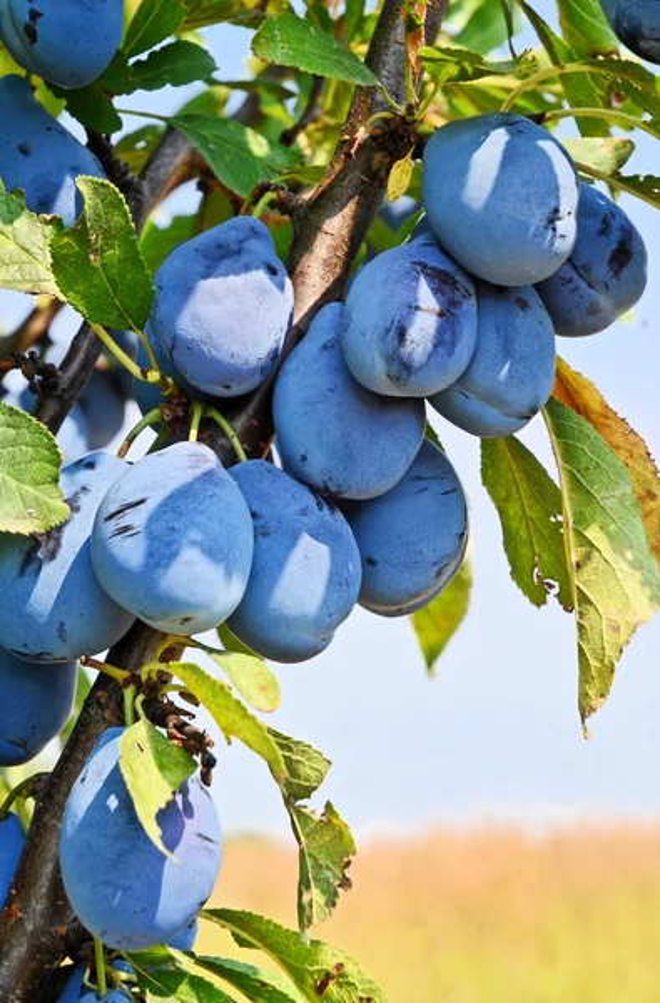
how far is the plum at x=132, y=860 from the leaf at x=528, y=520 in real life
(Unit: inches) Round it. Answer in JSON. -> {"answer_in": 6}
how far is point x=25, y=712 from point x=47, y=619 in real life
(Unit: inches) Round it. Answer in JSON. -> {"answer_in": 2}
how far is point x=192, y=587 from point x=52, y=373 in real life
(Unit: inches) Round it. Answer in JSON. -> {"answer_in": 7}
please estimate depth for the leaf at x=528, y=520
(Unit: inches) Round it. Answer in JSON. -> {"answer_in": 21}
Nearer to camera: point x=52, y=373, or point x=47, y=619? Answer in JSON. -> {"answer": "point x=47, y=619"}
